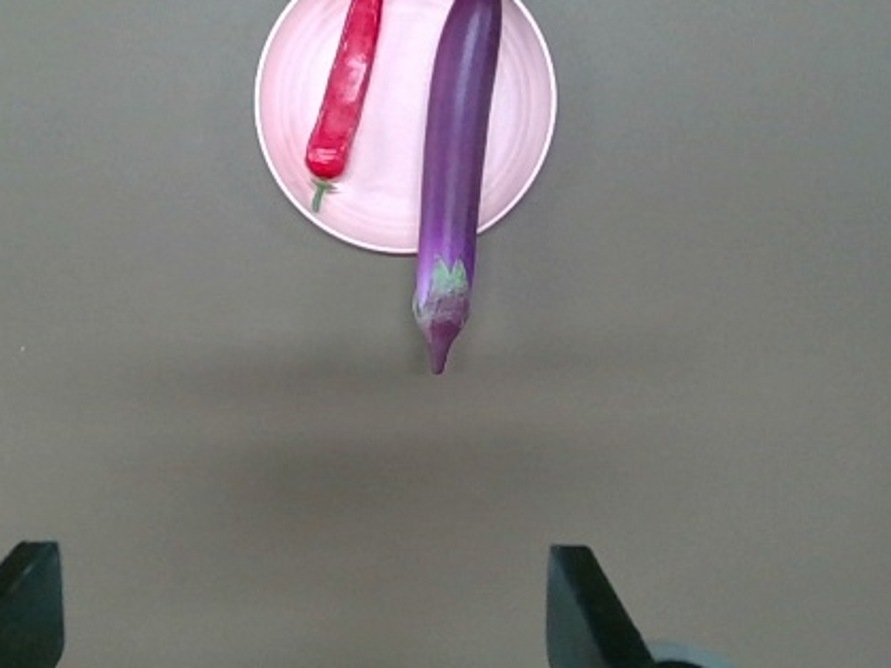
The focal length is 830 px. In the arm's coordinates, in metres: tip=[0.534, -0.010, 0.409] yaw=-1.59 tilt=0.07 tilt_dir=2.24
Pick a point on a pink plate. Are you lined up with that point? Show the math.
Pink plate: pixel (368, 209)
Where the gripper would land: (376, 263)
Error right in the picture ≈ -0.004 m
Error up in the picture ≈ 0.038 m
Picture right, in the arm's axes = (cos(yaw), sin(yaw)) = (cos(-1.59), sin(-1.59)) = (-0.019, -1.000)
Picture up, in the arm's axes = (-sin(yaw), cos(yaw)) = (1.000, -0.019)
Move = error right × picture right + error up × picture up = -0.004 × (-0.019, -1.000) + 0.038 × (1.000, -0.019) = (0.038, 0.003) m
New position = tip + move = (0.534, -0.010) + (0.038, 0.003) = (0.572, -0.007) m
Distance to move = √(0.038² + 0.003²) = 0.038 m
Lined up (within 0.02 m)? 0.038 ≥ 0.02, so no
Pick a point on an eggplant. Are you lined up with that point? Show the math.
Eggplant: pixel (468, 45)
Where the gripper would land: (376, 263)
Error right in the picture ≈ 0.060 m
Error up in the picture ≈ 0.141 m
Picture right, in the arm's axes = (cos(yaw), sin(yaw)) = (cos(-1.59), sin(-1.59)) = (-0.019, -1.000)
Picture up, in the arm's axes = (-sin(yaw), cos(yaw)) = (1.000, -0.019)
Move = error right × picture right + error up × picture up = 0.060 × (-0.019, -1.000) + 0.141 × (1.000, -0.019) = (0.140, -0.063) m
New position = tip + move = (0.534, -0.010) + (0.140, -0.063) = (0.674, -0.073) m
Distance to move = √(0.140² + (-0.063)²) = 0.154 m
Lined up (within 0.02 m)? 0.154 ≥ 0.02, so no
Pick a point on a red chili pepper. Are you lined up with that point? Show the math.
Red chili pepper: pixel (345, 92)
Where the gripper would land: (376, 263)
Error right in the picture ≈ -0.017 m
Error up in the picture ≈ 0.117 m
Picture right, in the arm's axes = (cos(yaw), sin(yaw)) = (cos(-1.59), sin(-1.59)) = (-0.019, -1.000)
Picture up, in the arm's axes = (-sin(yaw), cos(yaw)) = (1.000, -0.019)
Move = error right × picture right + error up × picture up = -0.017 × (-0.019, -1.000) + 0.117 × (1.000, -0.019) = (0.117, 0.015) m
New position = tip + move = (0.534, -0.010) + (0.117, 0.015) = (0.651, 0.005) m
Distance to move = √(0.117² + 0.015²) = 0.118 m
Lined up (within 0.02 m)? 0.118 ≥ 0.02, so no
